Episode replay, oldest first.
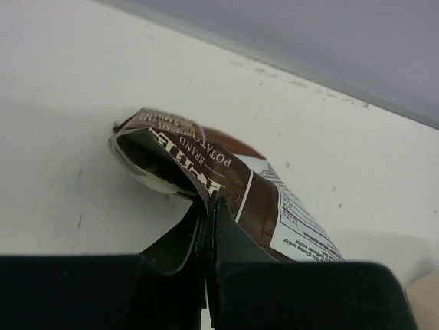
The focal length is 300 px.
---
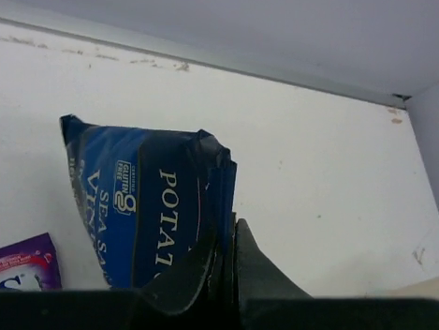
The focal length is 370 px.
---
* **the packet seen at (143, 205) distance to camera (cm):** 15.8
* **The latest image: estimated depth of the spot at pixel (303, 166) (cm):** 46.6
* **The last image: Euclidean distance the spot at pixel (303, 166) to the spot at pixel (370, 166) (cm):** 14.4
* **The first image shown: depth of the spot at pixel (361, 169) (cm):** 49.3
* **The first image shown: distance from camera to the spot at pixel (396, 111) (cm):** 59.0
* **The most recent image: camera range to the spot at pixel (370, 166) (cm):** 54.0
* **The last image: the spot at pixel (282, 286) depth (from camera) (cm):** 8.2
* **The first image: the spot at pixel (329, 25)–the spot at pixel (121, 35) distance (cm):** 29.8
